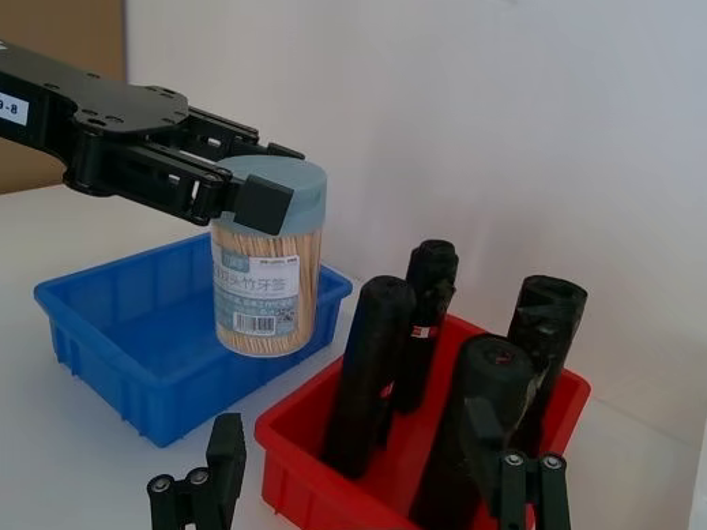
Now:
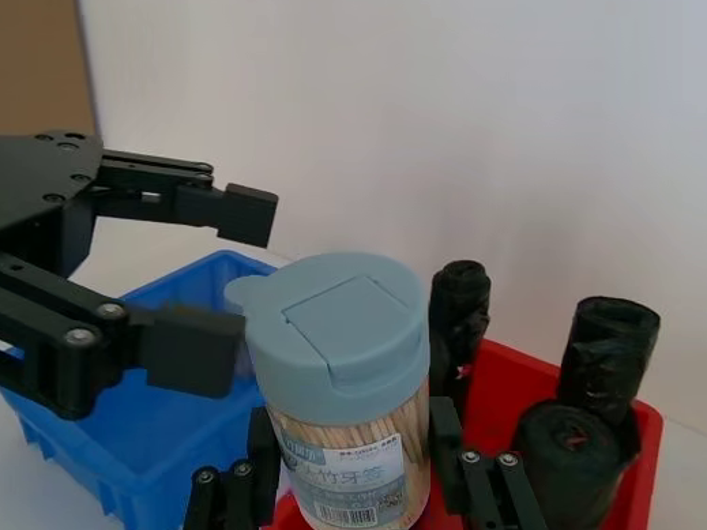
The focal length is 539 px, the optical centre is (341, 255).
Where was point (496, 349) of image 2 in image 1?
[460, 323]
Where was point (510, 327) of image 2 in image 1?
[478, 315]
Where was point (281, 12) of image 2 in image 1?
[305, 26]
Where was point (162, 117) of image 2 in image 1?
hidden
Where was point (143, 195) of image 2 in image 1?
[208, 140]
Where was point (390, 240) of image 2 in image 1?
[381, 232]
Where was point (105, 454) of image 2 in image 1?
[132, 363]
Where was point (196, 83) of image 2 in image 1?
[224, 80]
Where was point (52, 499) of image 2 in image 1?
[77, 406]
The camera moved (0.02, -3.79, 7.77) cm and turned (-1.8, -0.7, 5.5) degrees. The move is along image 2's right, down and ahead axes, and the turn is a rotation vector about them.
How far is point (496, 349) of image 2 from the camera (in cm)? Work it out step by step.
In image 1: (460, 323)
Lens distortion: small
Without the rotation = (460, 323) rotated by (1.8, 0.7, -5.5) degrees = (472, 294)
Disparity in y = 294 − 349 = -55 px
Pixels from centre = 294 − 255 = 39 px
Depth = (focal length × move down − pixels from centre × move ahead) ÷ disparity = (539 × (-3.79) − 39 × 7.77) ÷ (-55) = (-2042.81 − 303.03) ÷ (-55) = -2345.84 ÷ (-55) = 42.7 cm
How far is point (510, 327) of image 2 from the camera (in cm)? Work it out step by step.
In image 1: (478, 315)
Lens distortion: small
Without the rotation = (478, 315) rotated by (1.8, 0.7, -5.5) degrees = (489, 284)
Disparity in y = 284 − 327 = -43 px
Pixels from centre = 284 − 255 = 29 px
Depth = (focal length × move down − pixels from centre × move ahead) ÷ disparity = (539 × (-3.79) − 29 × 7.77) ÷ (-43) = (-2042.81 − 225.33) ÷ (-43) = -2268.14 ÷ (-43) = 52.7 cm
